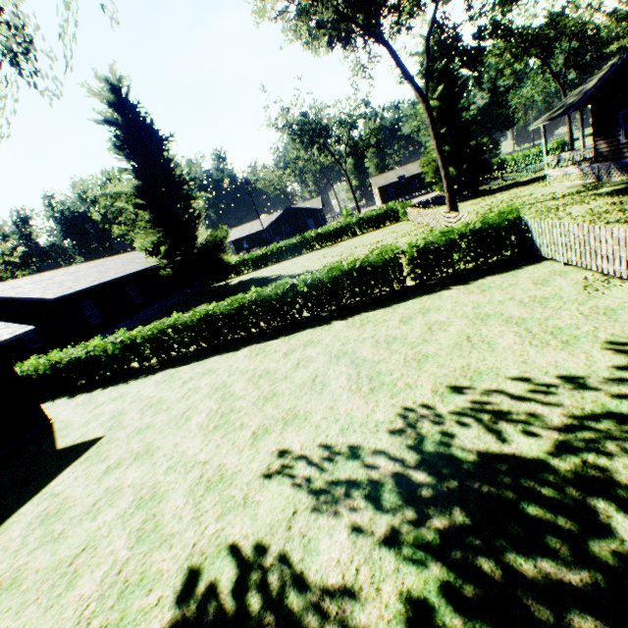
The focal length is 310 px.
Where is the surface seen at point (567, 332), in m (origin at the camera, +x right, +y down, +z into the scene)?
(5.37, 0.38, 6.65)

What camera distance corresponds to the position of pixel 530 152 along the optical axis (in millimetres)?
52906

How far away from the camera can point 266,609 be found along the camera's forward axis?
12.1 ft

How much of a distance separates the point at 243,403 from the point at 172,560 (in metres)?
3.97

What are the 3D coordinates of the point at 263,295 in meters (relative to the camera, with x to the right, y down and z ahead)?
(-2.13, -0.77, 13.26)

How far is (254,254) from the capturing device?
38344 millimetres

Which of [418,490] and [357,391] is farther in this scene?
[357,391]

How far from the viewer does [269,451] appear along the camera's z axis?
20.7 feet

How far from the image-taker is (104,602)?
4469 millimetres

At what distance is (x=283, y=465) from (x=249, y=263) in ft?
115

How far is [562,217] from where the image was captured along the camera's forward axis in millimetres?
14852

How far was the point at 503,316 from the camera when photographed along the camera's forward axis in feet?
26.7

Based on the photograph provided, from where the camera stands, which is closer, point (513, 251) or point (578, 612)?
point (578, 612)

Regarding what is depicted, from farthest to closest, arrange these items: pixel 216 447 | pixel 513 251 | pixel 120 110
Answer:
pixel 120 110 → pixel 513 251 → pixel 216 447

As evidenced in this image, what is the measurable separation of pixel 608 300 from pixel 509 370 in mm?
3431

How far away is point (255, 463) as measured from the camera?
611 centimetres

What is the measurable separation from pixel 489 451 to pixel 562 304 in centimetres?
520

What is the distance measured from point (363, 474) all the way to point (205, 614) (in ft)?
8.78

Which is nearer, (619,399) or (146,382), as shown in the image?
(619,399)

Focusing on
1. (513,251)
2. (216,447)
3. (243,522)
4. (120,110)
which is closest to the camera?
(243,522)

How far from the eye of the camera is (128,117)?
26078 mm

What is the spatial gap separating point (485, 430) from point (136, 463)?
25.0ft

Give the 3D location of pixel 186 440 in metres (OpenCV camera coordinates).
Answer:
(-3.14, 3.11, 7.75)
